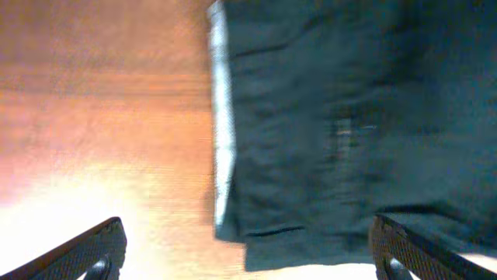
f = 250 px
TCP advance needed to reach the shorts at (349, 117) (cm): 14.8
gripper lateral delta to the shorts at (349, 117) (cm; use signs: + is right): 9.4
